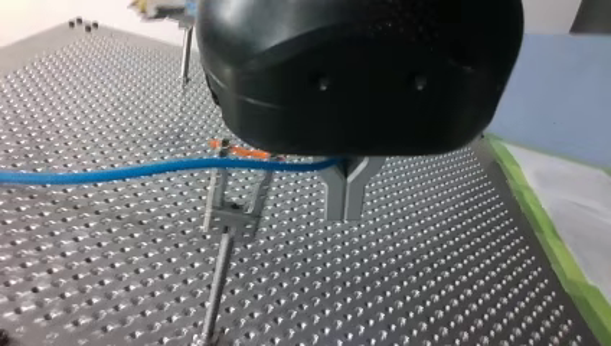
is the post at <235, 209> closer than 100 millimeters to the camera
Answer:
Nope
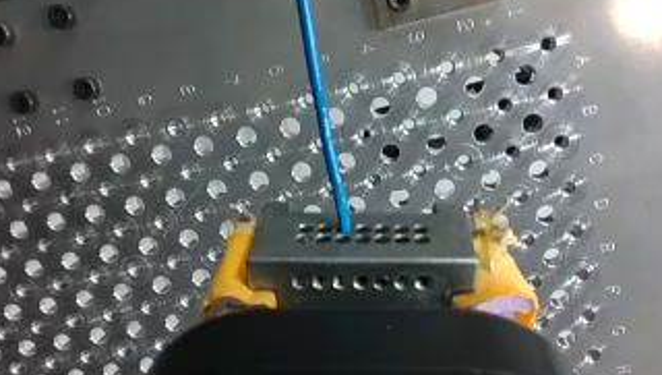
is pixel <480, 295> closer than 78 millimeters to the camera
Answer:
Nope
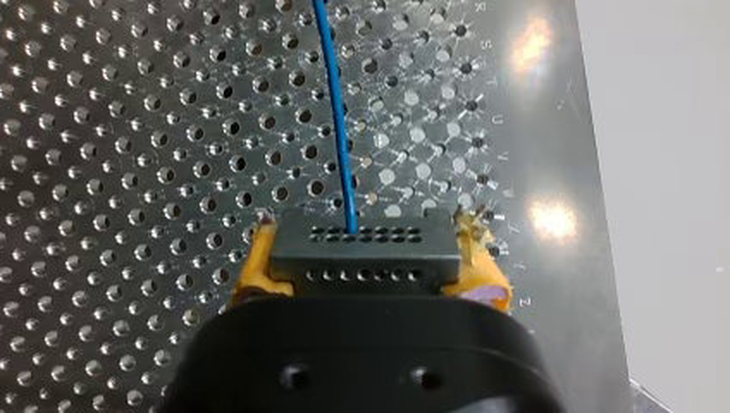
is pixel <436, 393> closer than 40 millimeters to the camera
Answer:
Nope
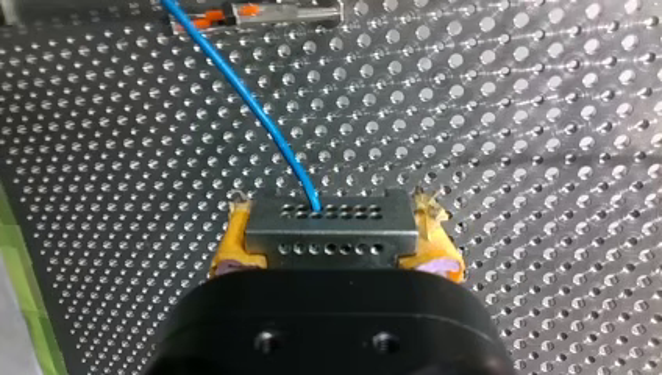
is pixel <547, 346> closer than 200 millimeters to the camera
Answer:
Nope
